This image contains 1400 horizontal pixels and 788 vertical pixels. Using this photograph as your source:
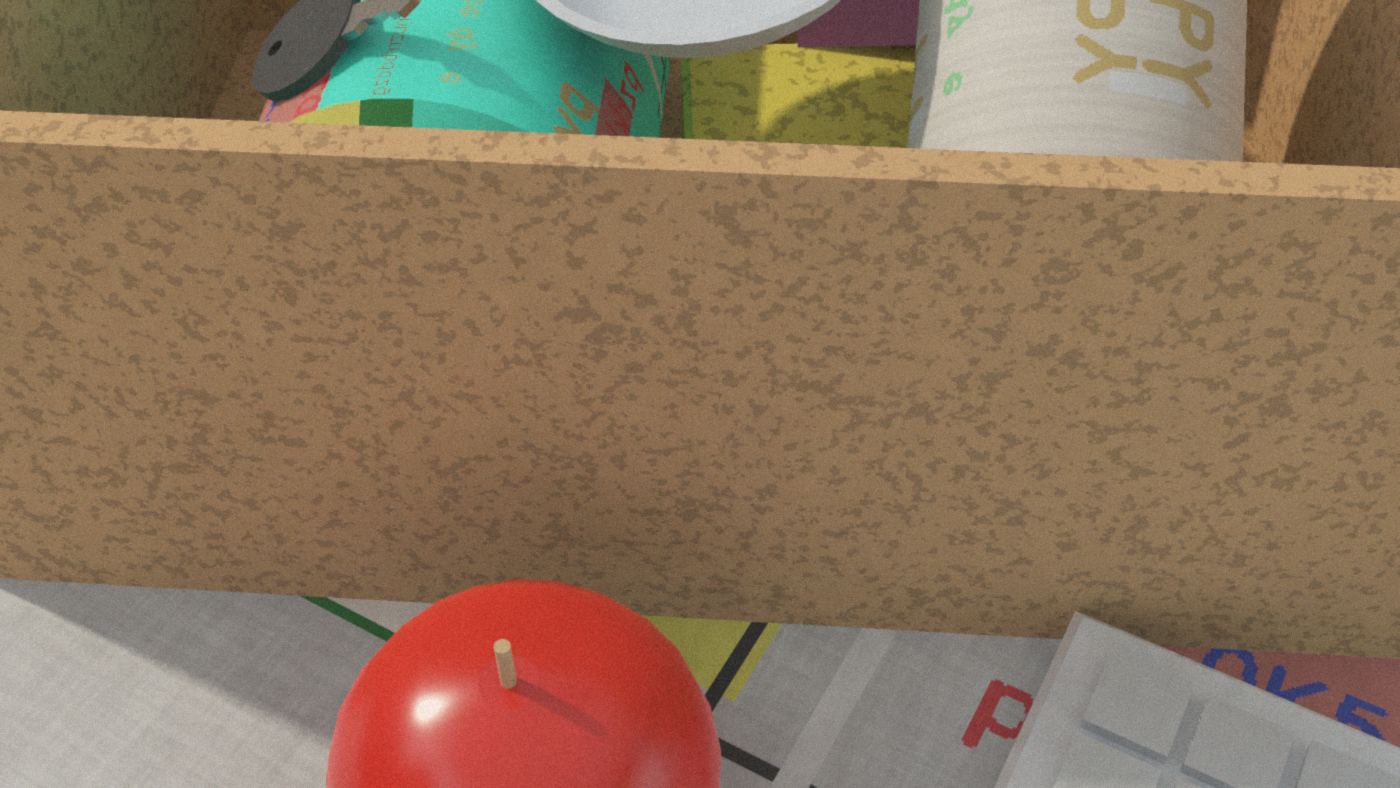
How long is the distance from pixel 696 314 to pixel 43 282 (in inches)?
4.29

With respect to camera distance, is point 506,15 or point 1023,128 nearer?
point 1023,128

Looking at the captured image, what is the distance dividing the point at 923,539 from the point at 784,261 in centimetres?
7.6

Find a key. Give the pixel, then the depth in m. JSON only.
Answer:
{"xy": [316, 41], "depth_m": 0.300}

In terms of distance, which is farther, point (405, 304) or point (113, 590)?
point (113, 590)

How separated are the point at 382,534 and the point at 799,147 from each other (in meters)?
0.124

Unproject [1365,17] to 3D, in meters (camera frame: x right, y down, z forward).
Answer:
(0.147, -0.083, 0.336)

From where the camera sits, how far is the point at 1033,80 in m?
0.282

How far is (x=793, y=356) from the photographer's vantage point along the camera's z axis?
0.254 m

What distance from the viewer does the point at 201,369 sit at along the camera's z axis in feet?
0.877

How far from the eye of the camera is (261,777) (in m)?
0.292

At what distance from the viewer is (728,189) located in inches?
8.96

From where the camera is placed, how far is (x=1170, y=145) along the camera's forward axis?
0.278 metres

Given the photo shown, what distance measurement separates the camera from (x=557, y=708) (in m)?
0.234

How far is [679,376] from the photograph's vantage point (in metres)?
0.260

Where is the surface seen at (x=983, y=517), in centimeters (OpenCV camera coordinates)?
(5.3, 2.3, 28.3)

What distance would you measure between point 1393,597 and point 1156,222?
113 millimetres

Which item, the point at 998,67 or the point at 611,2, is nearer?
the point at 998,67
